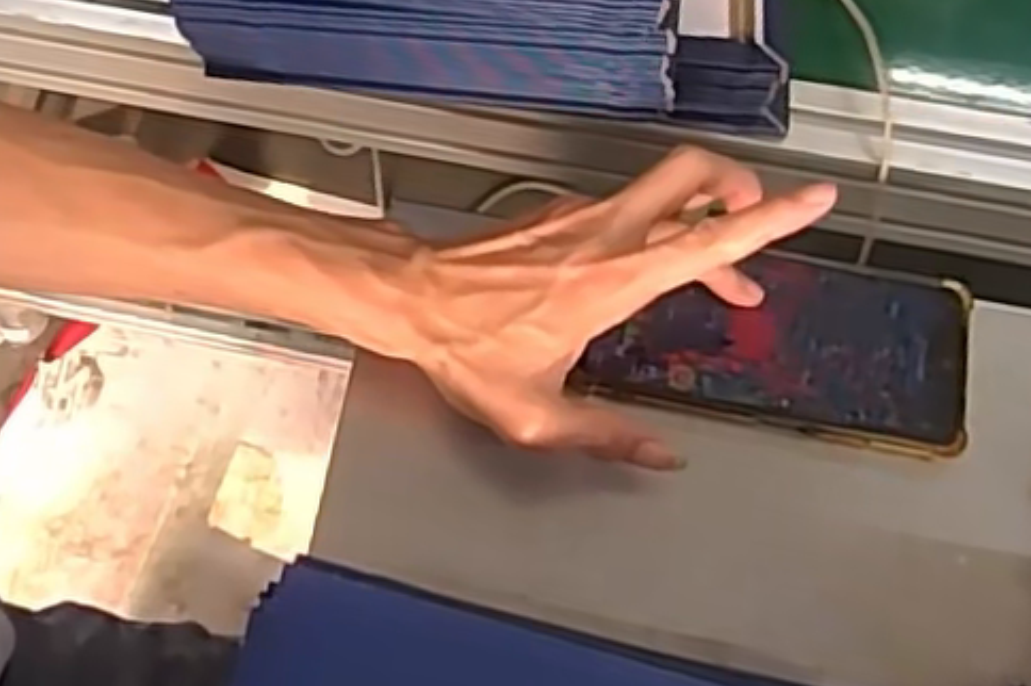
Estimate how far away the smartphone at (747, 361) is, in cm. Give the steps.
Edges: (575, 366), (966, 435)
Real span across the line of sight ≈ 17.5 cm
Apparent span = √((966 − 575)² + (435 − 366)²) = 397 px
Focal length ≈ 1230 px
Distance = focal length × real span ÷ apparent span = 1230 × 17.5 ÷ 397 = 54.2 cm
